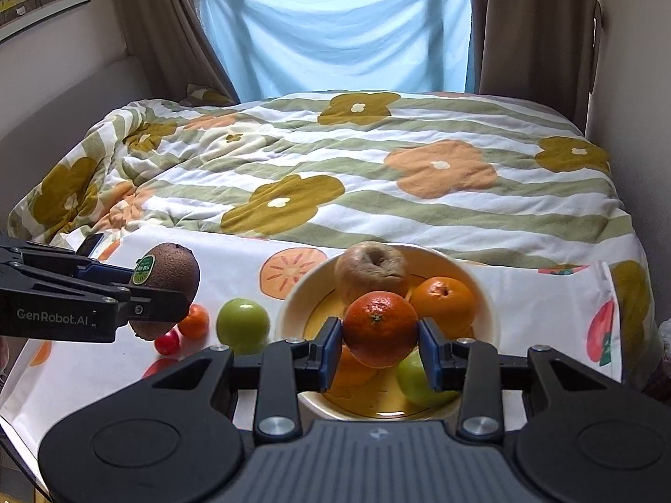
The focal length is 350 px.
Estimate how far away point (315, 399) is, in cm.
25.2
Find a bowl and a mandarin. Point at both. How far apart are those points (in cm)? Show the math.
Bowl: pixel (484, 315), depth ≈ 29.9 cm
Mandarin: pixel (381, 324), depth ≈ 12.9 cm
Gap across the image ≈ 10.2 cm
Depth gap = 29.9 - 12.9 = 17.0 cm
Distance = √(gap across the image² + depth gap²) = √(10.2² + 17.0²) = 19.8 cm
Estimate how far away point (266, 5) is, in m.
1.281
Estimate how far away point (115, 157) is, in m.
0.949
